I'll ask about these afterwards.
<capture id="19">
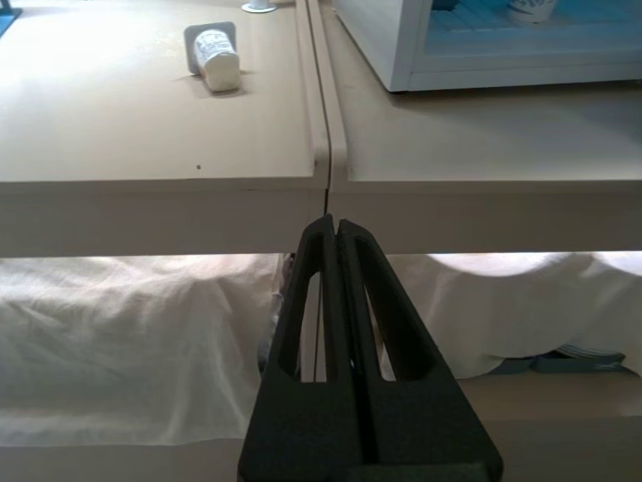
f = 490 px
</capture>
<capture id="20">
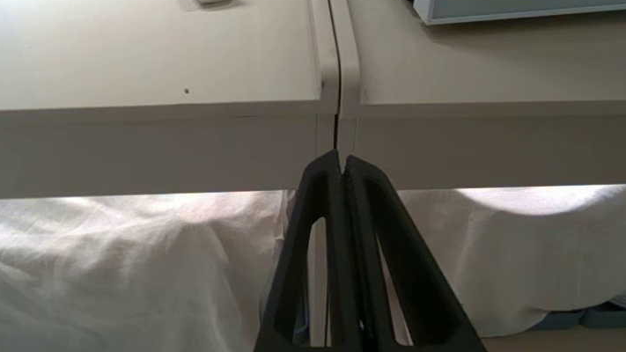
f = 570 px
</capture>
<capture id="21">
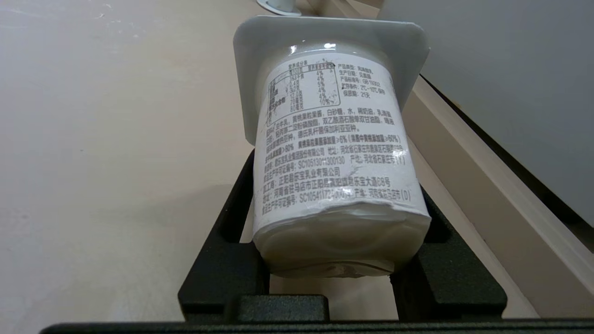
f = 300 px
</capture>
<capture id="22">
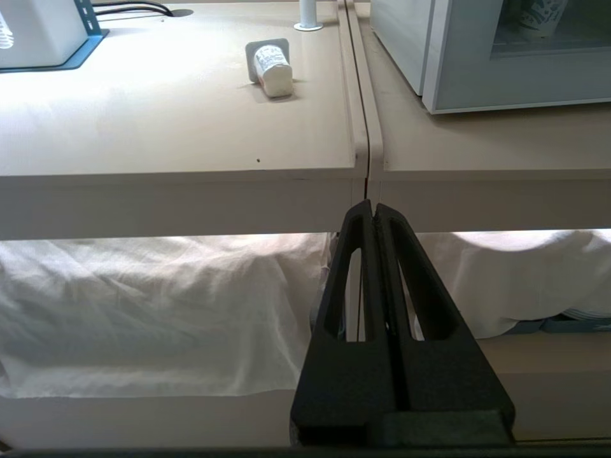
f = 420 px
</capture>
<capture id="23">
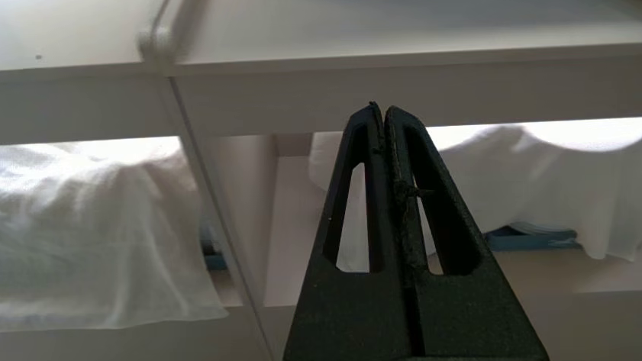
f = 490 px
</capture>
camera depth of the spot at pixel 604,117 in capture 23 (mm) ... 519
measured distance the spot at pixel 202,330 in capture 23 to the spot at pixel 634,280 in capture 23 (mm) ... 741
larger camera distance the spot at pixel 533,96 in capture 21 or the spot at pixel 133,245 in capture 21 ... spot at pixel 533,96 in capture 21
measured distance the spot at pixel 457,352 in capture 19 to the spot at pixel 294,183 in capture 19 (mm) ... 492
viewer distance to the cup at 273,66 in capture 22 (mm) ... 555
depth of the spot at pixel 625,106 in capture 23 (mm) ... 506
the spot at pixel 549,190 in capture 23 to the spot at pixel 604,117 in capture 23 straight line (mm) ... 244
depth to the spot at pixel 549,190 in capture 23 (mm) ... 744
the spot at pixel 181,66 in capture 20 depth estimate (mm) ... 489
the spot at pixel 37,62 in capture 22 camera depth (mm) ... 686
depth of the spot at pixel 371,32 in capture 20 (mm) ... 544
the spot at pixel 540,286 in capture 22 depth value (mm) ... 738
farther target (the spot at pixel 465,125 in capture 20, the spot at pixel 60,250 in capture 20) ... spot at pixel 60,250 in capture 20
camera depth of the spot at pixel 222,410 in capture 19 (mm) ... 770
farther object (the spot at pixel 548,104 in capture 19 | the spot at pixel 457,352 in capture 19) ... spot at pixel 457,352 in capture 19
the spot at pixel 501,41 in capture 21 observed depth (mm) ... 246
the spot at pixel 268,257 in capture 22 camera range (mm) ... 743
